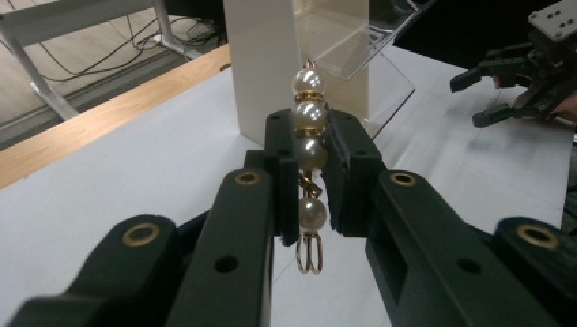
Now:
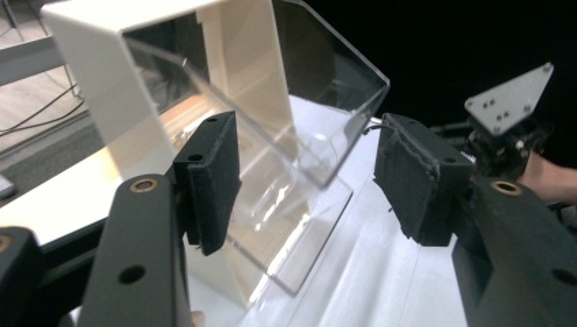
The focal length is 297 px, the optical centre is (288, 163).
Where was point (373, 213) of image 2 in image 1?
[426, 124]
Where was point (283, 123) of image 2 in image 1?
[360, 21]
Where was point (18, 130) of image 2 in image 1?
[87, 74]
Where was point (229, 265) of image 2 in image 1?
hidden
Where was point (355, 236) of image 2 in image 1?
[409, 139]
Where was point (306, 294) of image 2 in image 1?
hidden
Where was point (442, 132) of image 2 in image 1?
[501, 53]
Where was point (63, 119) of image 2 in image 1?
[124, 66]
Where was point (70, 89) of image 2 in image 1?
[130, 40]
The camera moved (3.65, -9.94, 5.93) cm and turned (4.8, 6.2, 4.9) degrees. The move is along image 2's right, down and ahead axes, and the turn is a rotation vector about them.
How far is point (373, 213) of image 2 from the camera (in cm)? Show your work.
In image 1: (426, 124)
Lens distortion: small
Without the rotation = (426, 124) rotated by (-4.8, -6.2, -4.9) degrees = (385, 140)
Shift in y = 140 - 213 = -73 px
Pixels from centre = 140 - 163 = -23 px
Depth = (focal length * move down - pixels from centre * move ahead) / shift = (297 * (-9.94) - (-23) * 5.93) / (-73) = (-2952.18 - (-136.39)) / (-73) = -2815.79 / (-73) = 38.6 cm
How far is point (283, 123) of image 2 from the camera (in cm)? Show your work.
In image 1: (360, 21)
Lens distortion: small
Without the rotation = (360, 21) rotated by (-4.8, -6.2, -4.9) degrees = (314, 49)
Shift in y = 49 - 123 = -74 px
Pixels from centre = 49 - 163 = -114 px
Depth = (focal length * move down - pixels from centre * move ahead) / shift = (297 * (-9.94) - (-114) * 5.93) / (-74) = (-2952.18 - (-676.02)) / (-74) = -2276.16 / (-74) = 30.8 cm
